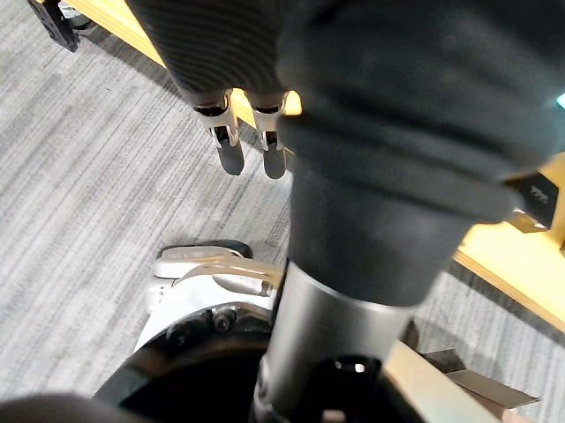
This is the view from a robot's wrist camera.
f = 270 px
In this image, the depth of the spot at pixel [55, 104] is roughly 51.1 cm.
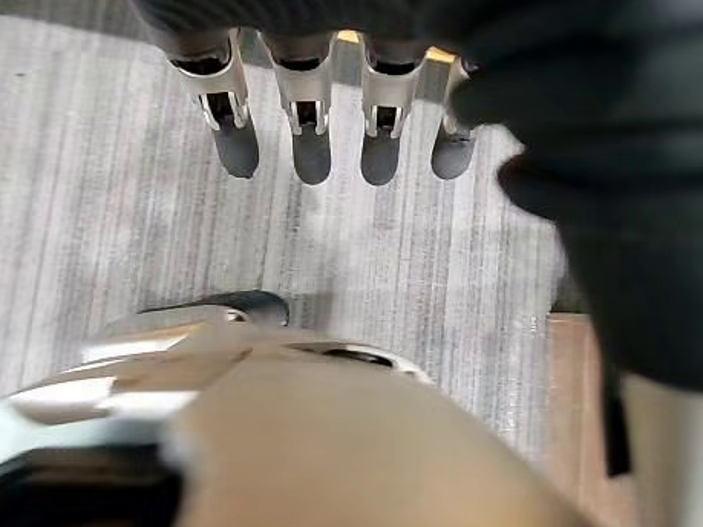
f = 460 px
In this image, the depth of the spot at pixel [123, 13] is roughly 54.1 cm.
